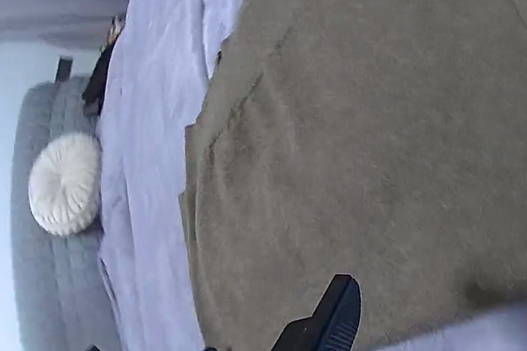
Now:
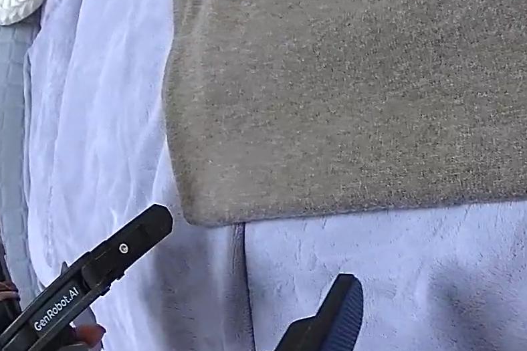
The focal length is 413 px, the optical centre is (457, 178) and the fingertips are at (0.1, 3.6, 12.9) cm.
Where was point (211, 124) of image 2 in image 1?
[222, 318]
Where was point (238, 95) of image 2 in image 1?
[230, 297]
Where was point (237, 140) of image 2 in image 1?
[238, 327]
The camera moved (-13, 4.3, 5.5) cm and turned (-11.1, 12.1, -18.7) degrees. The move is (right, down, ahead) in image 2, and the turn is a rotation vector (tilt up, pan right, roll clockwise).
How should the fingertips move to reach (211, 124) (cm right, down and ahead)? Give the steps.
Match in image 1: (222, 318)
Lens distortion: too large to triangulate
Depth by eye ≈ 24.5 cm
Right of the camera ≈ -16.8 cm
Down from the camera ≈ -3.7 cm
From the fingertips = (right, down, depth) - fingertips = (-16.8, -3.7, 24.5) - (0.1, 3.6, 12.9) = (-16.9, -7.3, 11.6) cm
Would closing now pinch that exact spot? no
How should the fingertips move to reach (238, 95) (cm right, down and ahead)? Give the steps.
Match in image 1: (230, 297)
Lens distortion: too large to triangulate
Depth by eye ≈ 23.3 cm
Right of the camera ≈ -14.0 cm
Down from the camera ≈ -5.3 cm
From the fingertips = (right, down, depth) - fingertips = (-14.0, -5.3, 23.3) - (0.1, 3.6, 12.9) = (-14.1, -8.9, 10.4) cm
Would closing now pinch that exact spot? no
